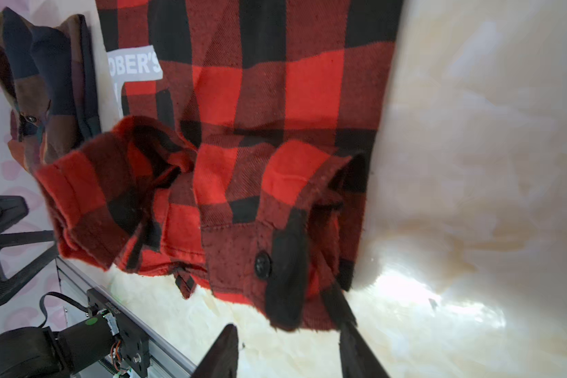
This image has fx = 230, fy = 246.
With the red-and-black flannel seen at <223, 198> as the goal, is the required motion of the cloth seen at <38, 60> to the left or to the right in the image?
Right.
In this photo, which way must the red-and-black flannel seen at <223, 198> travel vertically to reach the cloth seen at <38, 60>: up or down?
Up.
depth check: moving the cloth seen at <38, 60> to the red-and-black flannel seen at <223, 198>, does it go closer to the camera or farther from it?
Closer.
